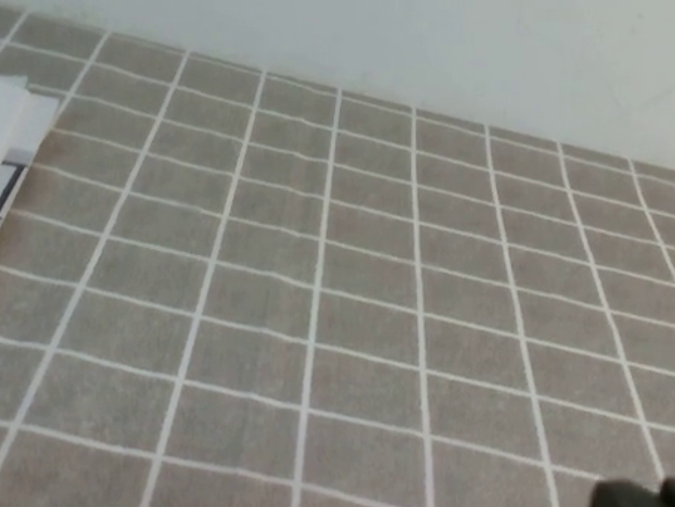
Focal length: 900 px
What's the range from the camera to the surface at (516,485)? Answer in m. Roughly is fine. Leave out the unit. 0.34
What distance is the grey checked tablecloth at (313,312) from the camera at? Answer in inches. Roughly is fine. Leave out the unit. 15
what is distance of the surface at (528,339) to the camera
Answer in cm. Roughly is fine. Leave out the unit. 42
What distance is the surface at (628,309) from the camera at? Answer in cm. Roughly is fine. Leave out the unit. 46
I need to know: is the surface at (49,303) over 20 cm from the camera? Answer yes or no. Yes.
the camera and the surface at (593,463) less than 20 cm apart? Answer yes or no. No.
